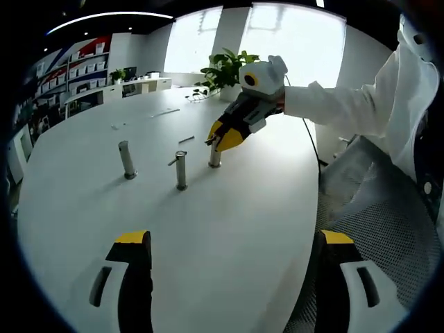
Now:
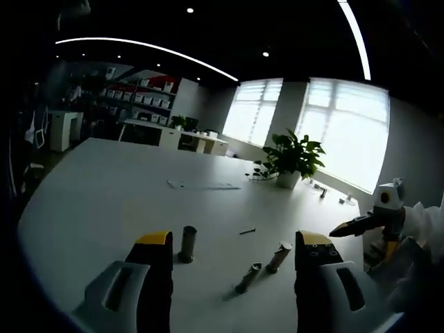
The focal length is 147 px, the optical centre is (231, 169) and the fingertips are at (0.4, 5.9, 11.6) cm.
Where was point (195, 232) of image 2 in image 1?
[127, 144]
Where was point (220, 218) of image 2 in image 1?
[160, 137]
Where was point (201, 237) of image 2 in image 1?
[143, 156]
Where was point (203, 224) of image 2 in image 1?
[145, 146]
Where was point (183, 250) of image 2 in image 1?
[125, 168]
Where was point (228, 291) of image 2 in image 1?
[170, 190]
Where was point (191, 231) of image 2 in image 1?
[124, 146]
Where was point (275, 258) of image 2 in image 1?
[212, 153]
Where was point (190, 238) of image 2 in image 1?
[125, 151]
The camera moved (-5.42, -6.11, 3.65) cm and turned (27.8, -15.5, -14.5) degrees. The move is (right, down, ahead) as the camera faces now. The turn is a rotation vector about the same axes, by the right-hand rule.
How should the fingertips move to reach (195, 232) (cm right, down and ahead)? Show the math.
Match in image 1: (127, 144)
Lens distortion: too large to triangulate
Estimated depth ≈ 19.1 cm
Right of the camera ≈ -5.0 cm
Down from the camera ≈ 8.9 cm
From the fingertips = (right, down, depth) − fingertips = (-5.0, 8.9, 19.1) − (0.4, 5.9, 11.6) = (-5.4, 3.0, 7.5) cm
Between the fingers? no
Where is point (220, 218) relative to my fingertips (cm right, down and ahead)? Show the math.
Match in image 1: (160, 137)
Lens distortion: too large to triangulate
Estimated depth ≈ 35.9 cm
Right of the camera ≈ -2.8 cm
Down from the camera ≈ 12.4 cm
From the fingertips = (right, down, depth) − fingertips = (-2.8, 12.4, 35.9) − (0.4, 5.9, 11.6) = (-3.2, 6.5, 24.3) cm
Between the fingers? no
